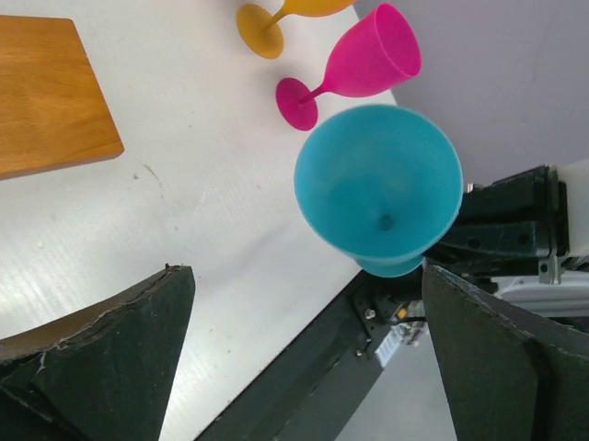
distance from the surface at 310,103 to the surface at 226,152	16.8 cm.
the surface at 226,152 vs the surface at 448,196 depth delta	25.0 cm.
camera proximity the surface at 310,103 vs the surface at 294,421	The surface at 294,421.
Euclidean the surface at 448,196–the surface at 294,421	33.8 cm.
